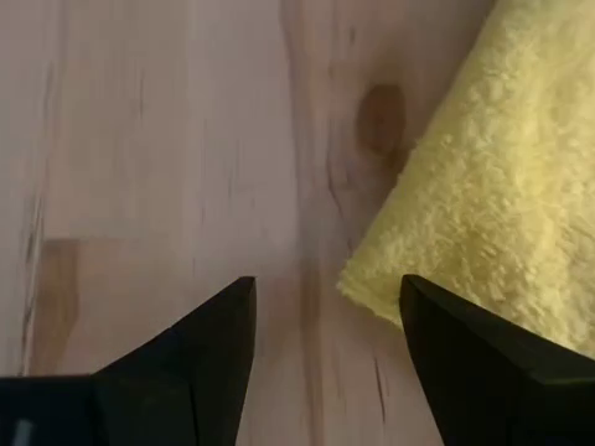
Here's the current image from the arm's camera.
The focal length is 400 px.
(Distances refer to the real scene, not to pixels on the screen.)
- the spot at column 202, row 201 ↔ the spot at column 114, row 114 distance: 4.3 centimetres.
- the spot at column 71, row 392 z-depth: 3.5 centimetres.
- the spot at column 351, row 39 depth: 14.0 centimetres.
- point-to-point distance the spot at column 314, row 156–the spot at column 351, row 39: 4.6 centimetres.
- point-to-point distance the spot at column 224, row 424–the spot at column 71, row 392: 4.7 centimetres.
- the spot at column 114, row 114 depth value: 13.4 centimetres.
